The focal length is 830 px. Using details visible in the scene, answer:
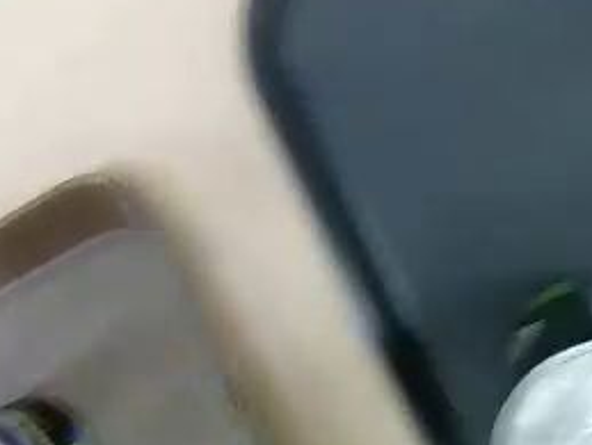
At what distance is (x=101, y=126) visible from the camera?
32.2cm

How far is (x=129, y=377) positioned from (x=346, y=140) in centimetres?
12.6

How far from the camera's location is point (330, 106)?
0.296 metres

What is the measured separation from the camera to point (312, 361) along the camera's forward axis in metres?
0.307

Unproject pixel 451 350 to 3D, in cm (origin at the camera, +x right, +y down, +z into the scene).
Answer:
(5.5, 4.6, 29.1)

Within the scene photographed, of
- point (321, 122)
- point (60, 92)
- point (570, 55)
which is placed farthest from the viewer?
point (60, 92)

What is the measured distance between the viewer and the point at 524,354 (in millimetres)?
282

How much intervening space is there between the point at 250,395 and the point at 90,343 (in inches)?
2.74

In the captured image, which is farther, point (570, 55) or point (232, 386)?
point (232, 386)

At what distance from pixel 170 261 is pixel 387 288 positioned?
0.084 metres

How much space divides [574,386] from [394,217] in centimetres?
13.3

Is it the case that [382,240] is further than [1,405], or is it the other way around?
[1,405]

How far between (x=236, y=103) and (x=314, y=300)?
7.8 centimetres

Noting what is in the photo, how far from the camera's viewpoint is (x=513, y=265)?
0.929 feet

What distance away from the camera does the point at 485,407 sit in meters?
0.290

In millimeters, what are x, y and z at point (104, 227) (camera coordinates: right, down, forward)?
(-75, 0, 318)

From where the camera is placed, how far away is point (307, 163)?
0.296m

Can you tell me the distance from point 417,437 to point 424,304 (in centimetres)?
5.0

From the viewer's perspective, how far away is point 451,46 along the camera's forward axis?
0.284m

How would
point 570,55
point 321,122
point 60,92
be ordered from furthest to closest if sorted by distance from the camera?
point 60,92 → point 321,122 → point 570,55

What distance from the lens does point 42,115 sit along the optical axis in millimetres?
329

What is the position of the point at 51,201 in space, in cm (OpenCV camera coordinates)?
(-9.2, -1.0, 30.4)
